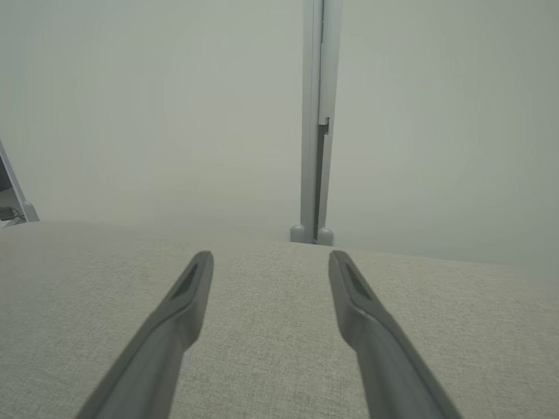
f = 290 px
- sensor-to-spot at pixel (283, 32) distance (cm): 59.8
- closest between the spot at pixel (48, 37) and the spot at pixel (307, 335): spot at pixel (307, 335)
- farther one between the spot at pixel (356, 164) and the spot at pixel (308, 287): spot at pixel (356, 164)
